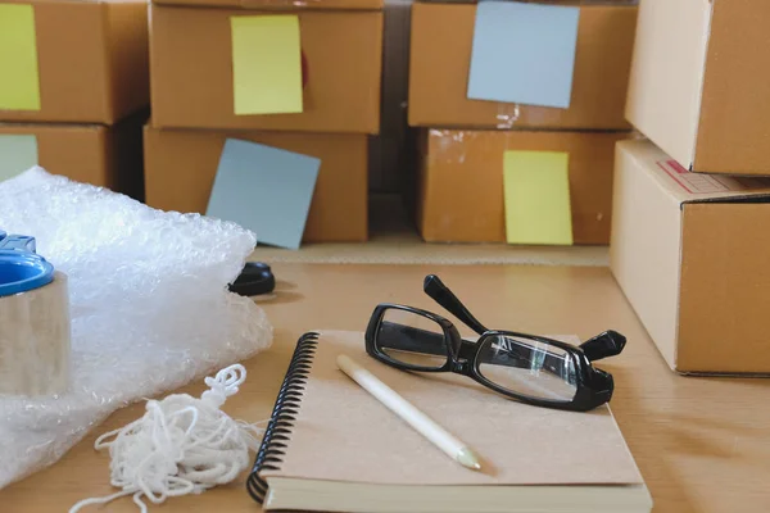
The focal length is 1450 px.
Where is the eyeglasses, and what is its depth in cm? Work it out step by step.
Pixel: (492, 354)
Opposite edges: (368, 323), (612, 382)
Span in the image = √((612 - 368)² + (382 - 323)²) = 251 px
Real span ≈ 14.3 cm
Depth = focal length · real span / span in the image = 1450 · 14.3 / 251 = 82.6 cm
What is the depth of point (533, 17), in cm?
110.9
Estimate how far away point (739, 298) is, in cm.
87.0
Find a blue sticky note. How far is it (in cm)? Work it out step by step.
Pixel: (265, 191)
Opposite edges: (220, 160), (306, 218)
Span in the image = √((306 - 220)² + (218 - 160)²) = 104 px
Real span ≈ 8.1 cm
Depth = focal length · real span / span in the image = 1450 · 8.1 / 104 = 112.9 cm
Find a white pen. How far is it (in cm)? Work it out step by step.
Pixel: (410, 413)
Opposite edges: (338, 358), (480, 468)
Span in the image = √((480 - 338)² + (468 - 358)²) = 180 px
Real span ≈ 9.6 cm
Depth = focal length · real span / span in the image = 1450 · 9.6 / 180 = 77.3 cm
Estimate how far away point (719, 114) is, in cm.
85.2
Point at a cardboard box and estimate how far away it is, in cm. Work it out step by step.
Pixel: (200, 163)
Opposite edges: (146, 158), (365, 189)
Span in the image = √((365 - 146)² + (189 - 158)²) = 221 px
Real span ≈ 17.3 cm
Depth = focal length · real span / span in the image = 1450 · 17.3 / 221 = 113.5 cm
